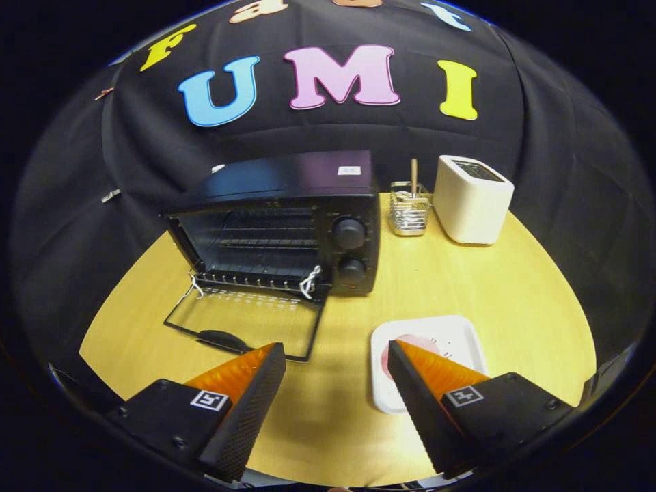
Locate a white tray and estimate the distance from the camera (mm).
(454, 337), 254mm
If you stretched a string from the spot at (476, 270) straight to the white toaster at (472, 199), how long would it be?
approximately 154mm
Where in the image do you see a pale wooden desk, and how far from the camera (in mm)?
(496, 287), 312mm
What's the camera depth reading for the spot at (447, 118)?
approximately 572mm
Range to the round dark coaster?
not in this picture
